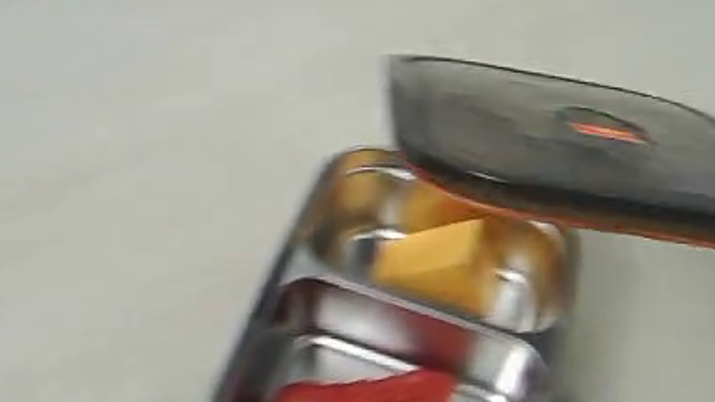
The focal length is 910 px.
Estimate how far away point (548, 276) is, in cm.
52.0
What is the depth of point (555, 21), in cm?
71.5
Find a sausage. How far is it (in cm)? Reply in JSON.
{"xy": [408, 399], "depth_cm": 46.9}
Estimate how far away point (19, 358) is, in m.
0.48
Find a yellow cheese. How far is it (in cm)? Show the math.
Pixel: (442, 267)
Edge pixels: (391, 240), (492, 271)
Size in pixels = √((492 - 391)² + (271 - 240)²) = 106 px
Physical size ≈ 6.2 cm
Distance from the camera = focal length × physical size / size in pixels = 910 × 6.2 / 106 = 53.2 cm
